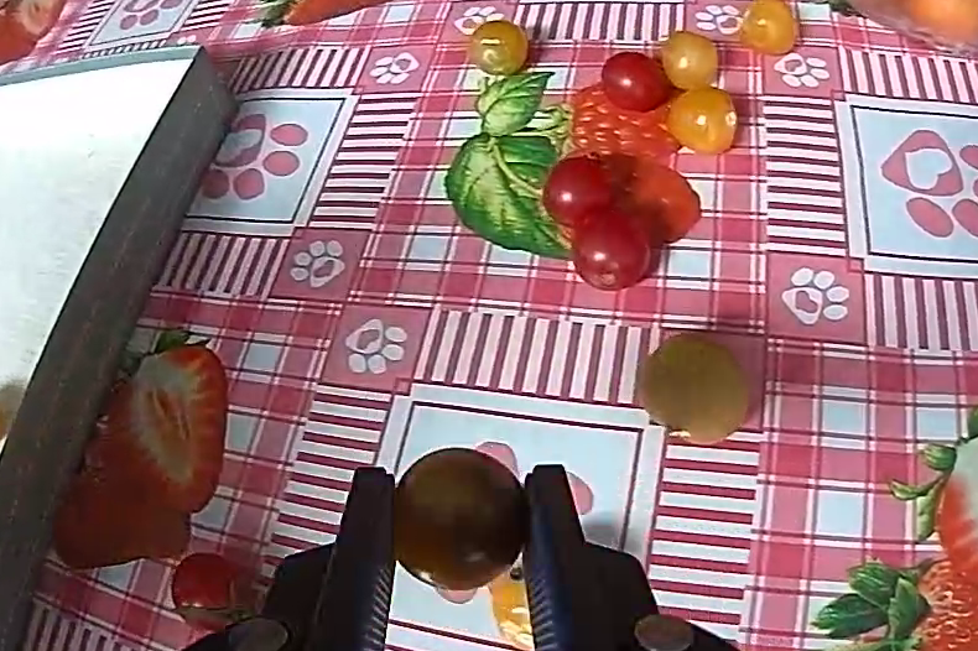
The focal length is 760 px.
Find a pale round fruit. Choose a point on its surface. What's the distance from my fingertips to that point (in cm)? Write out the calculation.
Where the fingertips would meet: pixel (460, 510), depth ≈ 12.9 cm
Pale round fruit: pixel (696, 391), depth ≈ 17.4 cm
Ahead = object depth - fingertip depth = 17.4 - 12.9 = 4.5 cm
Right of the fingertips ≈ 5.6 cm
Down from the fingertips ≈ -1.5 cm
Straight-line distance = √(ahead² + right² + down²) = √(4.5² + 5.6² + (-1.5)²) = 7.3 cm
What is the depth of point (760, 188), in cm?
22.3
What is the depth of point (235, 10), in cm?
35.7
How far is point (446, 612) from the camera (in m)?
0.182
